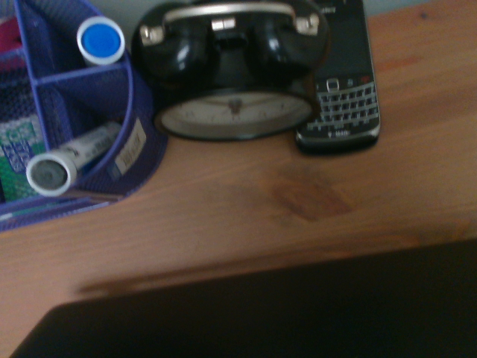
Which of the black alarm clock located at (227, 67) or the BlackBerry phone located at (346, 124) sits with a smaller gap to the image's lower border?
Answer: The BlackBerry phone
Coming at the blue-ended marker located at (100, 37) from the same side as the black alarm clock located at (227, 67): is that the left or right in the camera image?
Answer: Right
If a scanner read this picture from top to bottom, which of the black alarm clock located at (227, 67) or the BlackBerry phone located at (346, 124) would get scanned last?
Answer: The BlackBerry phone
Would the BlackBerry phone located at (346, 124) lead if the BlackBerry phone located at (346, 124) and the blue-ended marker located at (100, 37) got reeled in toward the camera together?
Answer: No
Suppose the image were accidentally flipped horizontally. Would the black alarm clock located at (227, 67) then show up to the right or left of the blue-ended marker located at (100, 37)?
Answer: Left
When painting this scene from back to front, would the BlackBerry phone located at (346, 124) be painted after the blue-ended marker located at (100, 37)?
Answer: No
